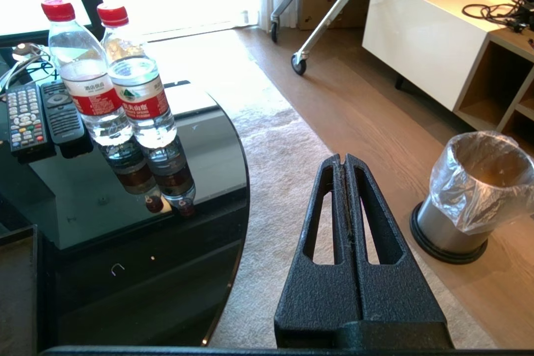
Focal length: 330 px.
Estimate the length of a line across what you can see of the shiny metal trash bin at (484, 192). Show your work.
Real size: about 36.3 cm
Opposite edges: (425, 251), (525, 152)
Apparent size = sqrt((525 - 425)^2 + (251 - 152)^2) = 141 px
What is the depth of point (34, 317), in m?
0.32
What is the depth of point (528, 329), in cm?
80.0
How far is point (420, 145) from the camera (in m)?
1.26
